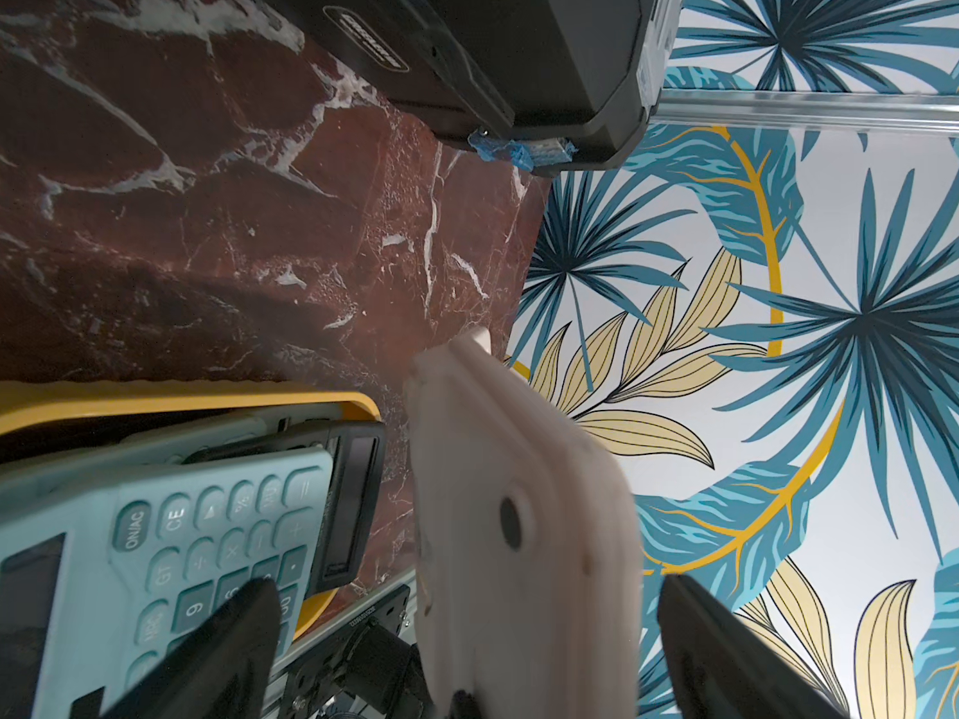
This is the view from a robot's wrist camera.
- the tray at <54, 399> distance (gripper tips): 16 centimetres
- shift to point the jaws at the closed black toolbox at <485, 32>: right 1 centimetre / up 12 centimetres
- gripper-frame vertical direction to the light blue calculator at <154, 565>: down
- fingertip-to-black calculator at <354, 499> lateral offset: left 8 centimetres
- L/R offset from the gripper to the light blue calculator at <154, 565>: left 12 centimetres
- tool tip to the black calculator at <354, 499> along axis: 17 centimetres
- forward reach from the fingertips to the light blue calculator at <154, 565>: 5 centimetres
